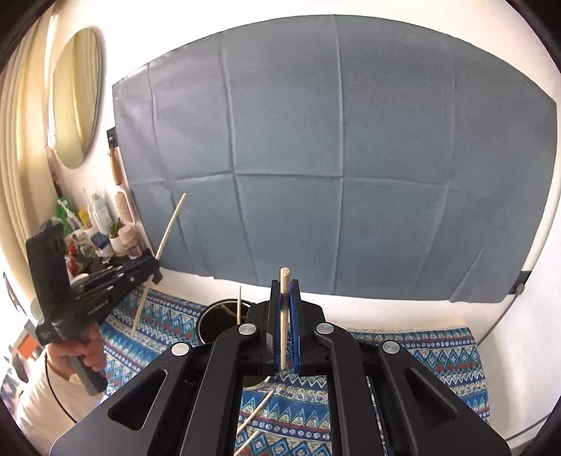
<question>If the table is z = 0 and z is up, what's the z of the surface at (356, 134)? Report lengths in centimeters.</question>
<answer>It's 39.5 cm up.</answer>
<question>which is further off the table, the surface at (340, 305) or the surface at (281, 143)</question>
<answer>It's the surface at (281, 143).</answer>
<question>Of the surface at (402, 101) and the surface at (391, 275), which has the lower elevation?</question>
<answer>The surface at (391, 275) is lower.</answer>
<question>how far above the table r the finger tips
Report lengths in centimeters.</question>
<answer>The tips are 33.3 cm up.</answer>
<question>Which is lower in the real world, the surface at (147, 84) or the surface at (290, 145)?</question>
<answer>The surface at (290, 145) is lower.</answer>
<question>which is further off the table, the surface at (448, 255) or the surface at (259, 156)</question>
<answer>The surface at (259, 156) is higher.</answer>
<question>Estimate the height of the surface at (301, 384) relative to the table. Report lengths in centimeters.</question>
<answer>Its height is 0.0 cm.</answer>
